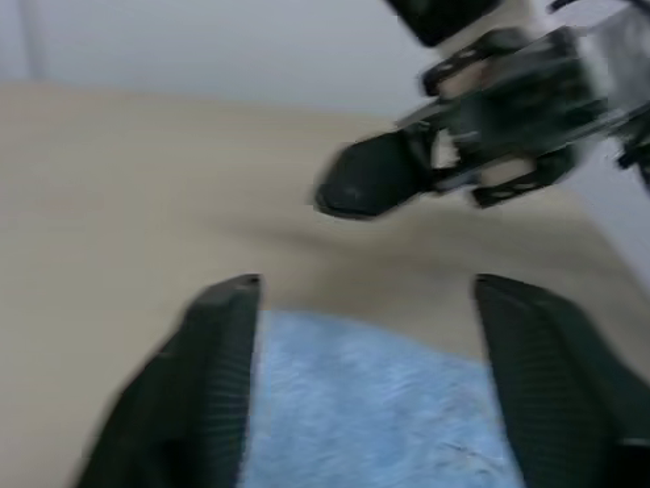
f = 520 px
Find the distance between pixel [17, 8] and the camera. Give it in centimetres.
84.9 cm

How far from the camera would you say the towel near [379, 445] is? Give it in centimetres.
19.9 cm

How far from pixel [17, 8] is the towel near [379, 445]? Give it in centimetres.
96.5 cm

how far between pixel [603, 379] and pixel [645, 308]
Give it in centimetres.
29.6 cm

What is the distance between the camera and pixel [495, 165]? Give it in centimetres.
21.8 cm

